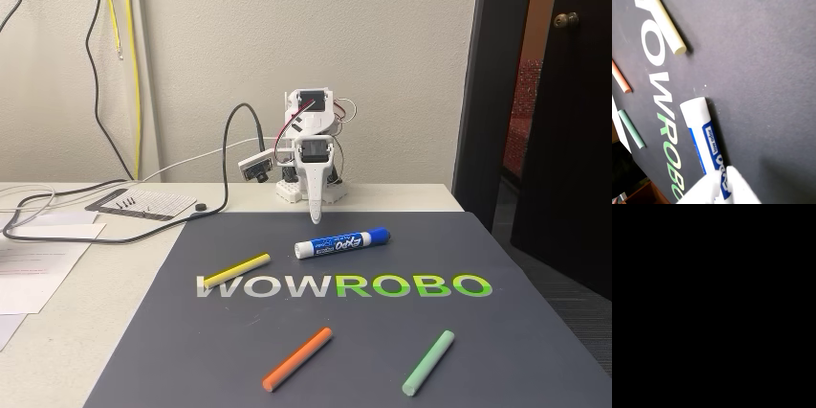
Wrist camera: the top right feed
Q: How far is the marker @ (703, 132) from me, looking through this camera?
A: 0.101 m
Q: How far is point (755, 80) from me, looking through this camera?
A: 0.078 m
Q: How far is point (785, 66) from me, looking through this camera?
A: 0.066 m
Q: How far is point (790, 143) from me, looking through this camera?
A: 0.076 m
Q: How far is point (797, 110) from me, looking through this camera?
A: 0.068 m
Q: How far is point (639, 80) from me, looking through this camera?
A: 0.178 m
